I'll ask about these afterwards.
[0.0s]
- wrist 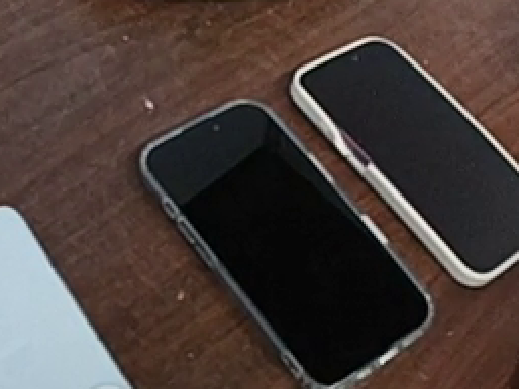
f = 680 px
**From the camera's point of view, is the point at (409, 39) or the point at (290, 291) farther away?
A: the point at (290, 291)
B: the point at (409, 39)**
B

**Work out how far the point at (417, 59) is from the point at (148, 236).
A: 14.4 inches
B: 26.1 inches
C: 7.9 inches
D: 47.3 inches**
C

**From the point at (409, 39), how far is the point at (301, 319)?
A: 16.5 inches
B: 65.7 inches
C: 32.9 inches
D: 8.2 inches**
D

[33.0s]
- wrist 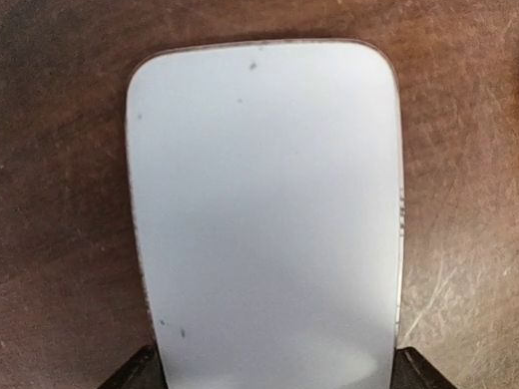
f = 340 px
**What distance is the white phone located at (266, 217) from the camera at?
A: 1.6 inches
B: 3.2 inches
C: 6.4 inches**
B

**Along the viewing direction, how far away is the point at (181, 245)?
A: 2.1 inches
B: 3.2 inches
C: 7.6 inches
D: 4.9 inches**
B

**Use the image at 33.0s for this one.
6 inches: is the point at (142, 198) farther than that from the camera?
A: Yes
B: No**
B

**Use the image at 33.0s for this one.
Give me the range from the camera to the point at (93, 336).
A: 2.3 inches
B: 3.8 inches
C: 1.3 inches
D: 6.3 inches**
B

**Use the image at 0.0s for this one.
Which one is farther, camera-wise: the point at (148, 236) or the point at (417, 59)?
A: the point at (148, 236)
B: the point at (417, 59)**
B

